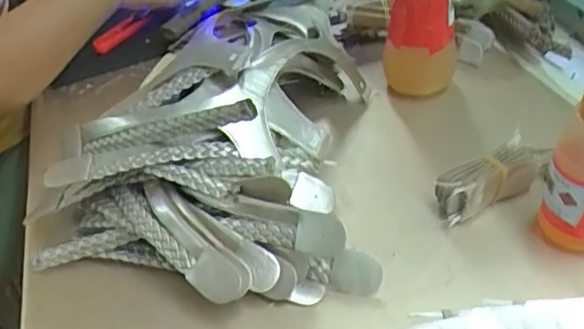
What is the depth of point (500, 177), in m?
0.43
